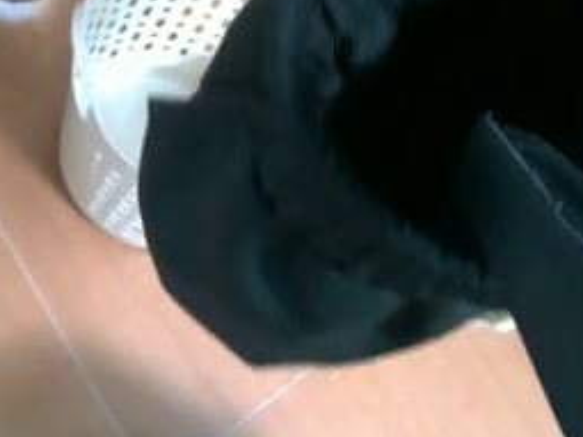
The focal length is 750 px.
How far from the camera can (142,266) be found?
48.49 inches

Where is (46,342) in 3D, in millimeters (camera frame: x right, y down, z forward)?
(-379, 193, 1119)

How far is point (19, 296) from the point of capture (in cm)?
112.4

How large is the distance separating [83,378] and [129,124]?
42.1 cm

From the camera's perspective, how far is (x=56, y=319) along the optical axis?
113.9 cm

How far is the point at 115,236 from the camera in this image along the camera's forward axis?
1.21 metres

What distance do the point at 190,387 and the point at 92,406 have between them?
0.538 feet

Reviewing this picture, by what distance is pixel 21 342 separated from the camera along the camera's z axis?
1.10 meters

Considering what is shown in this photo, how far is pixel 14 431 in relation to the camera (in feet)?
3.44

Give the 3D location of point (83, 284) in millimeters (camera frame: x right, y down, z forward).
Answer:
(-338, 108, 1179)

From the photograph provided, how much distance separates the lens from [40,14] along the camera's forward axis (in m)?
1.31

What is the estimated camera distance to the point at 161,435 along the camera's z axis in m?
1.15

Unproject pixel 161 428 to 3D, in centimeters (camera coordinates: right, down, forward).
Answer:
(-20.5, 32.5, 115.6)

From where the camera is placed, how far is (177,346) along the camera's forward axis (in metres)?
1.22
